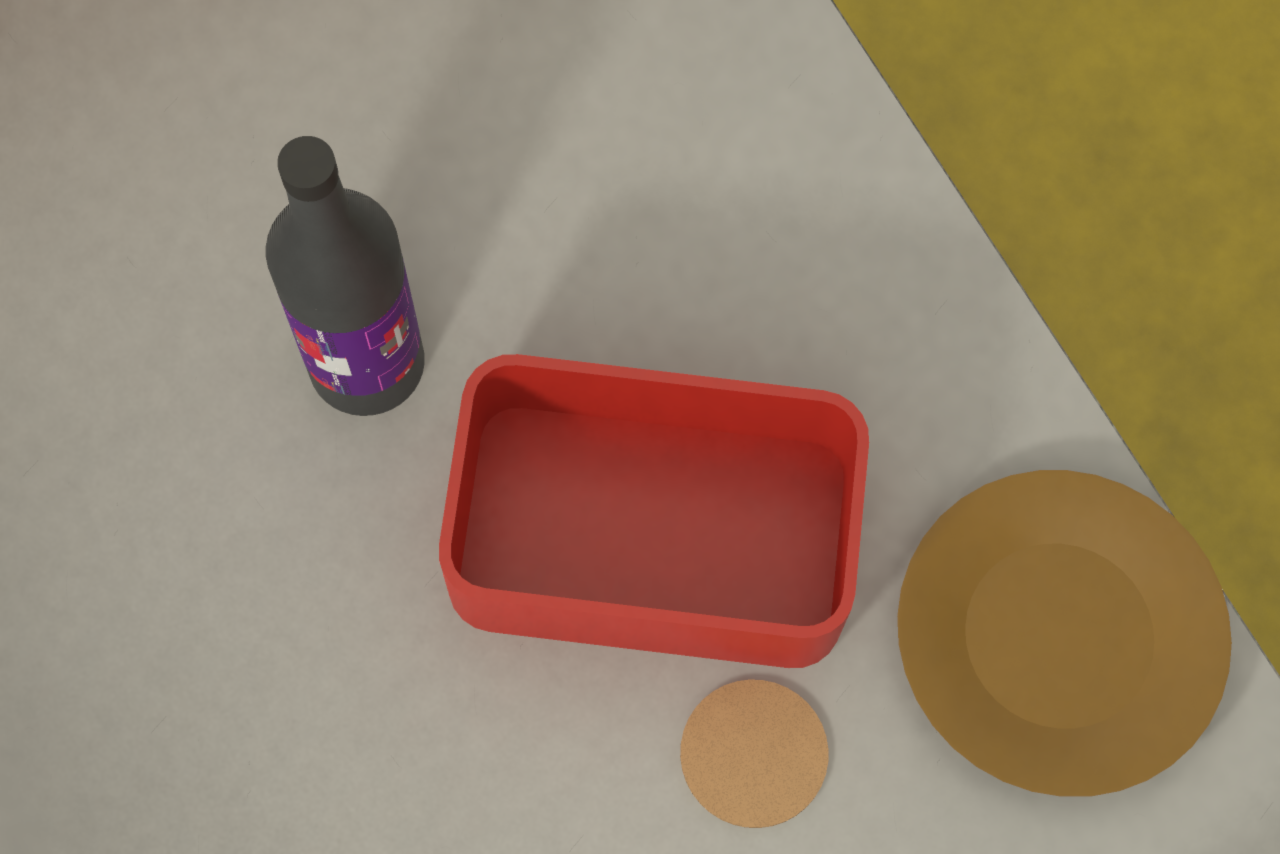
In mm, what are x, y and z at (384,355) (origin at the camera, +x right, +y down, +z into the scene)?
(-155, -43, 1333)

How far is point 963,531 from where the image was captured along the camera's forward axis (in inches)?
54.59

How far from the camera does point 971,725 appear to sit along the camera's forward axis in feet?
4.426

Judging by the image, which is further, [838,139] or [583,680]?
[838,139]

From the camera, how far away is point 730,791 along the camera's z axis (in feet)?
4.407

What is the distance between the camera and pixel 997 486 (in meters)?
1.392

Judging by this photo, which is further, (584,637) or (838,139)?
(838,139)

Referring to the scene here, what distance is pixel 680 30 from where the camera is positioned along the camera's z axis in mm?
1511

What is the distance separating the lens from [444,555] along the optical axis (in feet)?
4.281

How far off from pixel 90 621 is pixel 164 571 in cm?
5.4

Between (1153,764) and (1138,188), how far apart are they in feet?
3.377

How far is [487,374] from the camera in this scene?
1.342m

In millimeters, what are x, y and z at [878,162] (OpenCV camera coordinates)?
(160, -178, 1482)

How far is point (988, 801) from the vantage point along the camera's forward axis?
4.421 feet

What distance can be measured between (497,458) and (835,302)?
0.806ft

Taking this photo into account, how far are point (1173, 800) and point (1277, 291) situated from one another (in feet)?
3.236

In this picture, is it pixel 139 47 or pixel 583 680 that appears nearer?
pixel 583 680
